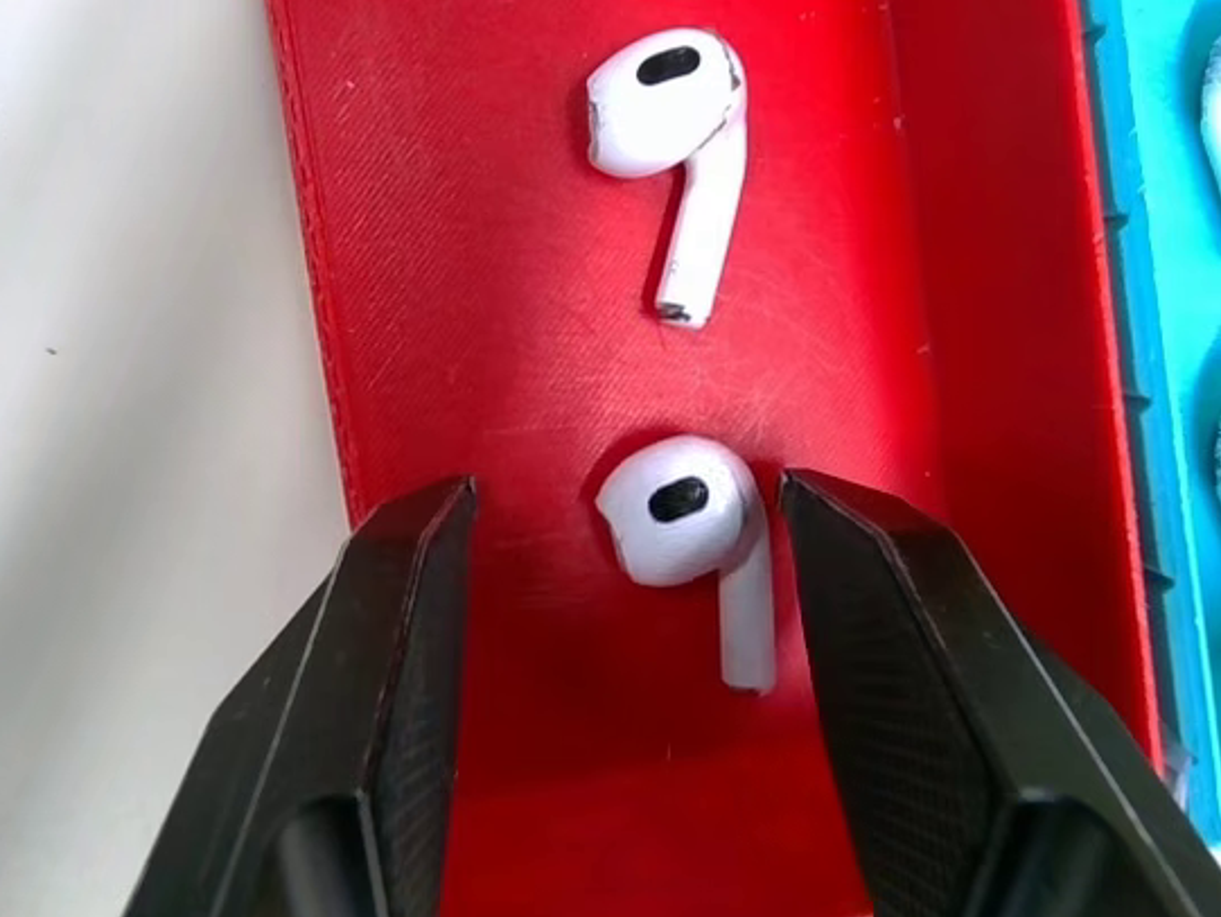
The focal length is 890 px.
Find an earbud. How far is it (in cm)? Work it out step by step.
Position in the image: (682, 509)
Edges: (656, 443), (751, 690)
Apparent size = √((751 − 656)² + (690 − 443)²) = 265 px
Actual size ≈ 3.1 cm
Distance from the camera = focal length × actual size ÷ apparent size = 890 × 3.1 ÷ 265 = 10.4 cm
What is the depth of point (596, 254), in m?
0.106
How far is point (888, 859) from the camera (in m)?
0.071
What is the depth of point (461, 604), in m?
0.093
